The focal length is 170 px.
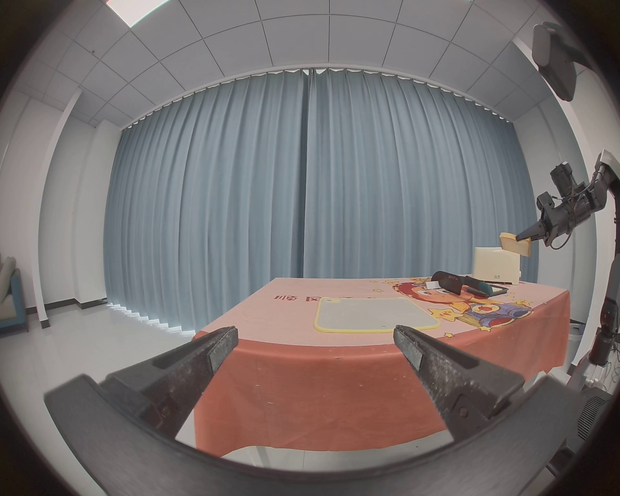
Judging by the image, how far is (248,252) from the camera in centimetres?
132.3

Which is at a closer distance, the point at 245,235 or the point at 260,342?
the point at 260,342

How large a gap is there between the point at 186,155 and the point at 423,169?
231.2 cm

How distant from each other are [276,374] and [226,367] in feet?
0.264

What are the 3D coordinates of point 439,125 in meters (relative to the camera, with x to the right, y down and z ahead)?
(1.316, -1.232, 1.175)

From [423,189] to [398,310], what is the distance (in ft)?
4.281

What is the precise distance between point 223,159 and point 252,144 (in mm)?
320

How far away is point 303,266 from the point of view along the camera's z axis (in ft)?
4.054

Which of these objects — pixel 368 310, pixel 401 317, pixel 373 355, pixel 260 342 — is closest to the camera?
pixel 373 355

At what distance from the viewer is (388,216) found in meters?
1.247

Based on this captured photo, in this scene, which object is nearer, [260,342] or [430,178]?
[260,342]

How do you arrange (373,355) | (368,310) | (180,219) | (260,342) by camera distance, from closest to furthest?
1. (373,355)
2. (260,342)
3. (368,310)
4. (180,219)

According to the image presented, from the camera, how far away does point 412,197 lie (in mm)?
1240

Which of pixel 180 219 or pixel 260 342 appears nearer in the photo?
pixel 260 342

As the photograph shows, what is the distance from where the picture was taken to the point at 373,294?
0.507m

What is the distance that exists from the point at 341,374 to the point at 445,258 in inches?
60.78

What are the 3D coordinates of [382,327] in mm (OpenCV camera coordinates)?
(135, 148, 278)

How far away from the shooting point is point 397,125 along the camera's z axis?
123.5 centimetres

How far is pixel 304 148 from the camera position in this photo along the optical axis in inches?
50.68

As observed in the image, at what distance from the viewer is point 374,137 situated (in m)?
1.260

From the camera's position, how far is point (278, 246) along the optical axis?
1292 mm

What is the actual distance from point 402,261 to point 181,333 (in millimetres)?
2204

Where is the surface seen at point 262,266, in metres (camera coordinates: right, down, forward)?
(-0.371, 0.148, 1.309)
